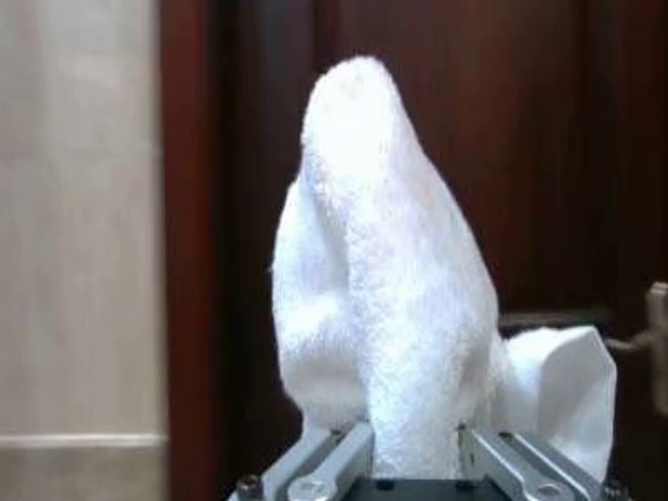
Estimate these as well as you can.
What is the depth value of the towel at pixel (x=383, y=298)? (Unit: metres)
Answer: Close to 0.164 metres.
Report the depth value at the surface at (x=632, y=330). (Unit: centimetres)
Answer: It's roughly 72.9 centimetres from the lens.
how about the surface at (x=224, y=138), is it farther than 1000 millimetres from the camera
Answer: No
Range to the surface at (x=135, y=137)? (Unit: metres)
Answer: Looks like 0.749 metres.
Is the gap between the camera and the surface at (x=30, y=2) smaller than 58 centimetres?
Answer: No
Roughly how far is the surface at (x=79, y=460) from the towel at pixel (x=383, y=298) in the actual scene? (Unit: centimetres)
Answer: About 68.8 centimetres apart.
